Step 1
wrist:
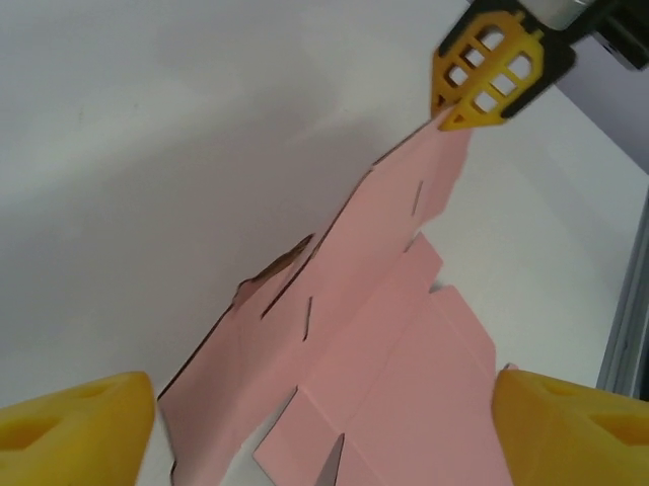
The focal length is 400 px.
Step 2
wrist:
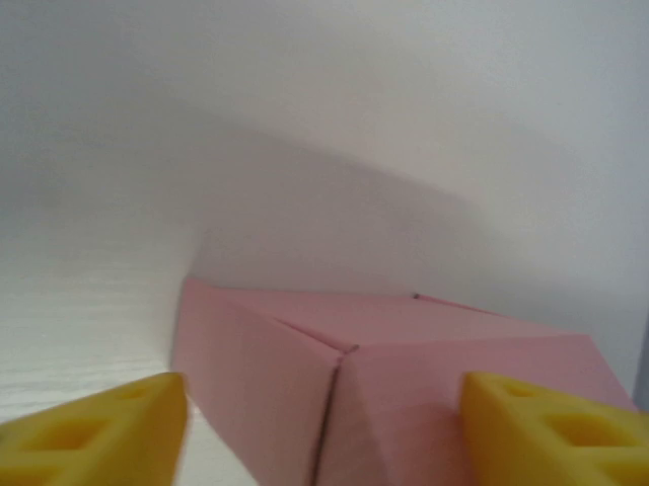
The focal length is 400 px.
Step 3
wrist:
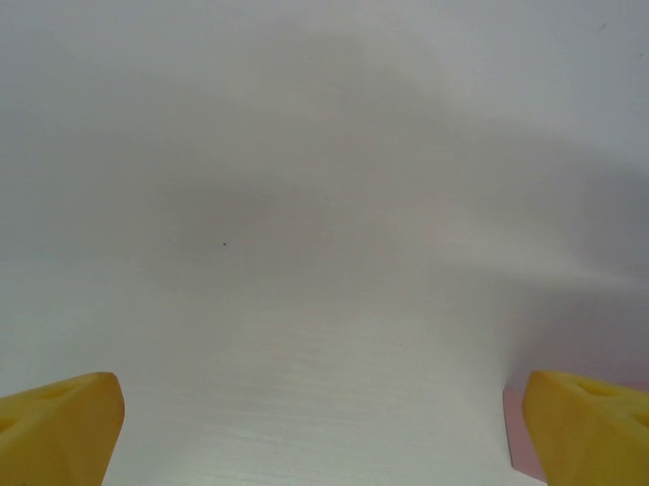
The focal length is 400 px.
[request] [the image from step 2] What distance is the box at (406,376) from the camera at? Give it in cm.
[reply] 9.6cm
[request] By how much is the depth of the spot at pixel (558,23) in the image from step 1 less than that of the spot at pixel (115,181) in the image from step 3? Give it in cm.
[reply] 4.3cm
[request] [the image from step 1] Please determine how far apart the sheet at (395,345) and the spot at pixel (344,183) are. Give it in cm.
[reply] 15.0cm
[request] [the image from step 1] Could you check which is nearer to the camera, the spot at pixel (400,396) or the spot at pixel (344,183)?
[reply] the spot at pixel (400,396)
